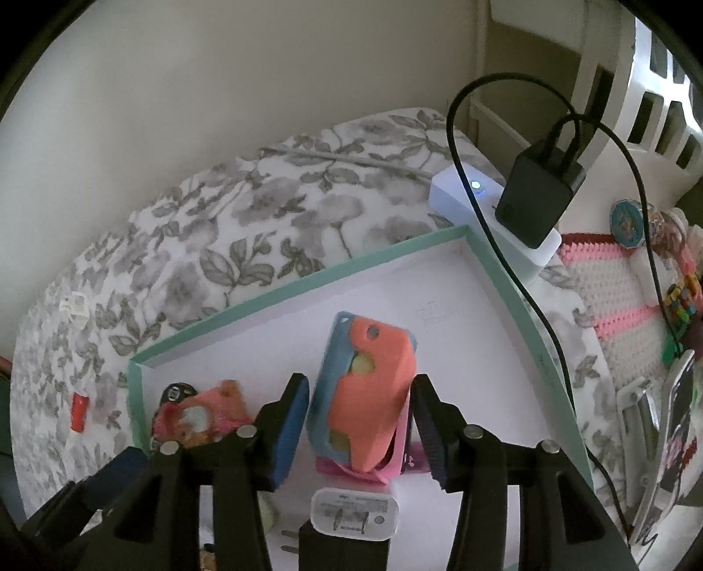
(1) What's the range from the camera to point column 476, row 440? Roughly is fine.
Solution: 7 cm
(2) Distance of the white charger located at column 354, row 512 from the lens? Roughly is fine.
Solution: 10 cm
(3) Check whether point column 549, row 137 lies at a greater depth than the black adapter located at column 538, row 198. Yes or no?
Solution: no
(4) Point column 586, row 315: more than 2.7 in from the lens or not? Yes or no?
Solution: yes
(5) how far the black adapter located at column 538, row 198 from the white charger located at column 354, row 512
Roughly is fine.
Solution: 20 cm
